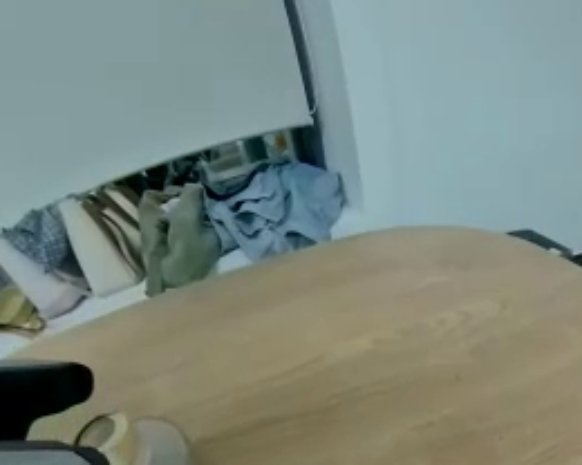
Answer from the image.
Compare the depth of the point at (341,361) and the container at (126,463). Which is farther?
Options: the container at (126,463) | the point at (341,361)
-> the point at (341,361)
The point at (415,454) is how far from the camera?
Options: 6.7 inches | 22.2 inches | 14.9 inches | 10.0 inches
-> 6.7 inches
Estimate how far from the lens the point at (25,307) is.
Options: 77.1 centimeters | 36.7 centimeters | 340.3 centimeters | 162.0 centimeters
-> 77.1 centimeters
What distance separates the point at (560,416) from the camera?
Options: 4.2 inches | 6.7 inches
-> 6.7 inches
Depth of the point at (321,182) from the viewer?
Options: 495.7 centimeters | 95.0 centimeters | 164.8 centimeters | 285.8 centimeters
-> 95.0 centimeters
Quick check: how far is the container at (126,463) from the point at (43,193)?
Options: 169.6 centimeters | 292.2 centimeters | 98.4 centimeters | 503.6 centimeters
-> 98.4 centimeters
